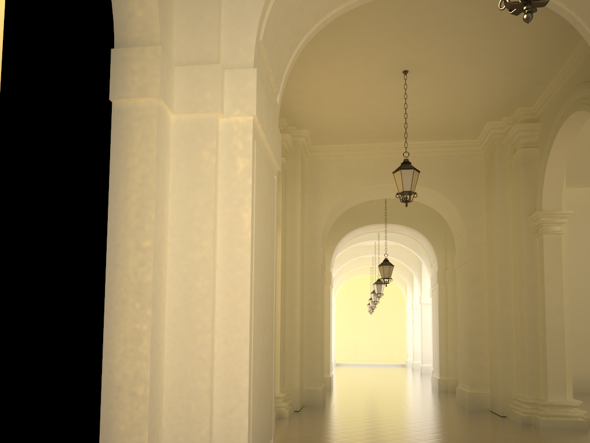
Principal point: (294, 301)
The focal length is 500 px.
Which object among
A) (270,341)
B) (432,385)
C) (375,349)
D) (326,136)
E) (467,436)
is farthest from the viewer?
(375,349)

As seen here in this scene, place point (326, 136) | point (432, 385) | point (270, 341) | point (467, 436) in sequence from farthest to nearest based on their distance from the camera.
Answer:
point (432, 385)
point (326, 136)
point (467, 436)
point (270, 341)

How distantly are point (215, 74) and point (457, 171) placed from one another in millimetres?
9605

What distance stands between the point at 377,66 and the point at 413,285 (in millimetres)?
21422

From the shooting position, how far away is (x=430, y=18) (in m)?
7.79

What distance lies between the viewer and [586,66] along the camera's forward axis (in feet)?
27.5

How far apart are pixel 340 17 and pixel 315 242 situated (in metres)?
5.86

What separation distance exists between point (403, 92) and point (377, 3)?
2821 mm

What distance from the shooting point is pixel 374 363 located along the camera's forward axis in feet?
113

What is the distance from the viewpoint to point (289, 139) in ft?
37.1

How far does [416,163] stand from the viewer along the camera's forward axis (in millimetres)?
12734

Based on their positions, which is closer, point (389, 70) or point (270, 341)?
point (270, 341)

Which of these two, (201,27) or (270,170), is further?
(270,170)

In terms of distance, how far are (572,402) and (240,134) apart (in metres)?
8.65

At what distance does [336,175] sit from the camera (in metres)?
13.0

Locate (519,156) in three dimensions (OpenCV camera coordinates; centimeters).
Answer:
(484, -314, 1089)

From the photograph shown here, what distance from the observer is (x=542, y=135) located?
10390mm

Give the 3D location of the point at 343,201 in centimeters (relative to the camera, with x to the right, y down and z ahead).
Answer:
(126, -264, 1320)

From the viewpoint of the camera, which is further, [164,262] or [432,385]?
[432,385]

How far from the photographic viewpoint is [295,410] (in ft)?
38.2

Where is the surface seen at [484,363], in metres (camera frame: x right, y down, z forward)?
(4.56, 1.47, 12.16)

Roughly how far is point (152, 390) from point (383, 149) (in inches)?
411

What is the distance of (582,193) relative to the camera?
1651 centimetres
